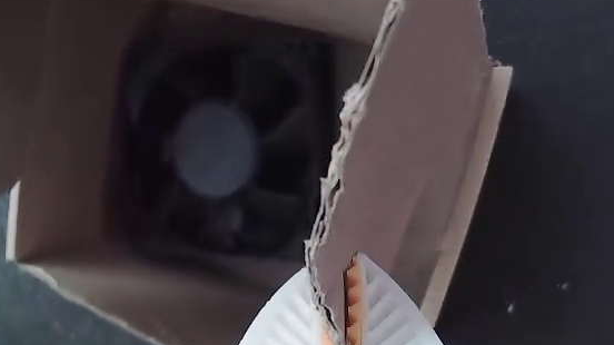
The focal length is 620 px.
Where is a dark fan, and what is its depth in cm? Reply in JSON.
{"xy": [233, 122], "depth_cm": 26.3}
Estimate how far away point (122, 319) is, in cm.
22.1
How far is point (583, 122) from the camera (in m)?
0.247
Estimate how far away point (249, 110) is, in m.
0.261
